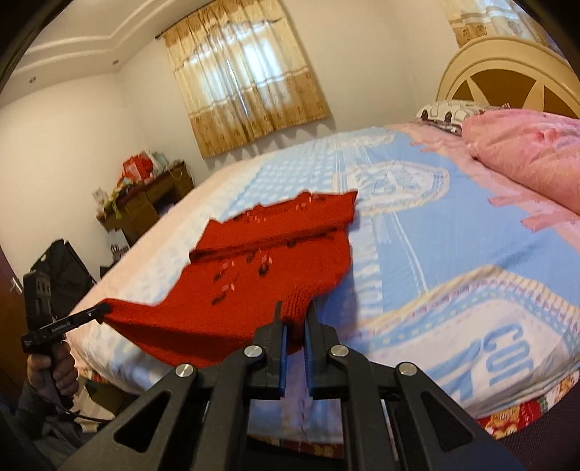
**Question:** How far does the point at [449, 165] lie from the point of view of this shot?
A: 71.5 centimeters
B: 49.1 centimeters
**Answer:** B: 49.1 centimeters

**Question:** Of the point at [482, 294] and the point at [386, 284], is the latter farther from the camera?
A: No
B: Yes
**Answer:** B: Yes

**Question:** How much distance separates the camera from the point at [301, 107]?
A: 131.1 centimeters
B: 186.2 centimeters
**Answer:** B: 186.2 centimeters

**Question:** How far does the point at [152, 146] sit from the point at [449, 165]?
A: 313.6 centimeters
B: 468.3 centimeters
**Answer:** A: 313.6 centimeters

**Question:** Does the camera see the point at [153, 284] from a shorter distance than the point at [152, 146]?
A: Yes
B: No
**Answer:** A: Yes

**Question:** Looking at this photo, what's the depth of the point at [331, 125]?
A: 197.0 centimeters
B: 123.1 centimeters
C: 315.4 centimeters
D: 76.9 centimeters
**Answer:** A: 197.0 centimeters

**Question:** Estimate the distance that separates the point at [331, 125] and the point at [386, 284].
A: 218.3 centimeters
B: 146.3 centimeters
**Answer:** A: 218.3 centimeters

